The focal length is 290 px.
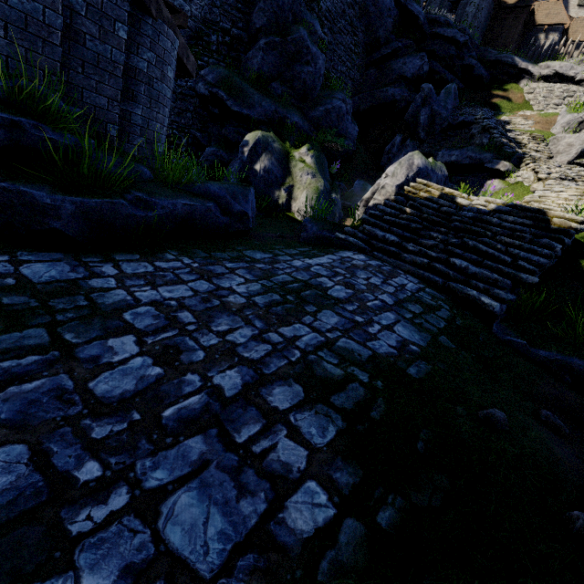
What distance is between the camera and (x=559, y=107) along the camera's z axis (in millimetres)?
23391

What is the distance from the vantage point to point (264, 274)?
4180 millimetres

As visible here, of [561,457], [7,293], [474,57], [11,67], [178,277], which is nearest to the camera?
[561,457]

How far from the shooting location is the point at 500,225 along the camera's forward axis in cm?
661

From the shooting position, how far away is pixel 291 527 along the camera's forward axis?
1.43 meters

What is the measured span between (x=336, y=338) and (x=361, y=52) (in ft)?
88.9

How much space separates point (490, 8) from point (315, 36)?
26.8m

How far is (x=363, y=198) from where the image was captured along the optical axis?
9.34 meters

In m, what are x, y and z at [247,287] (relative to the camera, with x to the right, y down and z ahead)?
(-0.56, -0.05, 3.67)

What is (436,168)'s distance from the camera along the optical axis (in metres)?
9.55

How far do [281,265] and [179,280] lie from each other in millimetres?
1711

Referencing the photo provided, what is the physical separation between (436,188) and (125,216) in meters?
7.90

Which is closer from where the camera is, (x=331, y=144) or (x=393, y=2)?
(x=331, y=144)

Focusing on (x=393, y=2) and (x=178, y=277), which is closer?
(x=178, y=277)

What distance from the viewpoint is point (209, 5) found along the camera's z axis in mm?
14062

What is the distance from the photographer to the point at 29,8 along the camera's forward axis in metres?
3.80

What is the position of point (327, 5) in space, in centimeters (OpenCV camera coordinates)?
(221, -1797, 1834)

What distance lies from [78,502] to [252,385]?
1.11m

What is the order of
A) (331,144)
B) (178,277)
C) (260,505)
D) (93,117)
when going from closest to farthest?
(260,505)
(178,277)
(93,117)
(331,144)

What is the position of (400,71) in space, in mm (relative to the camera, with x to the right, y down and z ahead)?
(8361, -17039, 22578)

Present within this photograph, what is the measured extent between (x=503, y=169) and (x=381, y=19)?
53.9ft

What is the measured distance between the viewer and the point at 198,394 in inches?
80.9

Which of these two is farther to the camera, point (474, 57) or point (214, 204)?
point (474, 57)
